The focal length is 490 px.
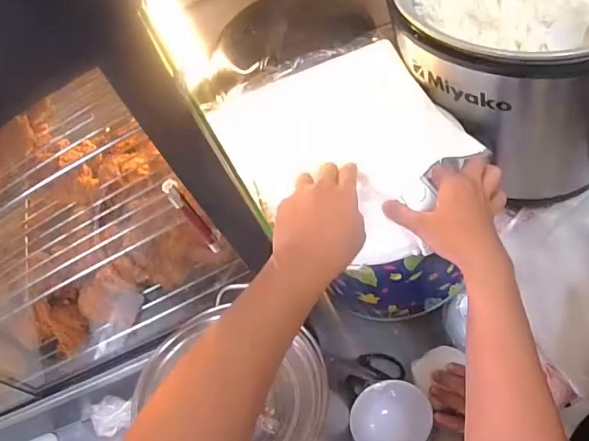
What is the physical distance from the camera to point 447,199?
0.454 meters

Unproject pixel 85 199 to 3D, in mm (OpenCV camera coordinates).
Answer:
(-254, -26, 553)

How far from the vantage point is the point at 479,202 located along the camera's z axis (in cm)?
45.2

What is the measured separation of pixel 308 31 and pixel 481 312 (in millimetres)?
592

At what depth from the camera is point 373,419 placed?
1.888 feet

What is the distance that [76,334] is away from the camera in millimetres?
589

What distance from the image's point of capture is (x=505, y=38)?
2.104ft

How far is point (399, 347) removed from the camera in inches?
25.94

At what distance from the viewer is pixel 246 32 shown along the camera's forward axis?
31.28 inches

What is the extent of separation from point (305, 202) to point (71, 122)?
0.266m

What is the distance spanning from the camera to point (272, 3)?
2.593 feet

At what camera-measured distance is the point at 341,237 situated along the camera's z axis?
446mm

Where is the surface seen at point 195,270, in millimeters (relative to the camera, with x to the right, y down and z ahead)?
(-132, 66, 635)

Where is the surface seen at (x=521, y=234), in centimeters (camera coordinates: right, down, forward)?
(35.3, 2.2, 70.2)
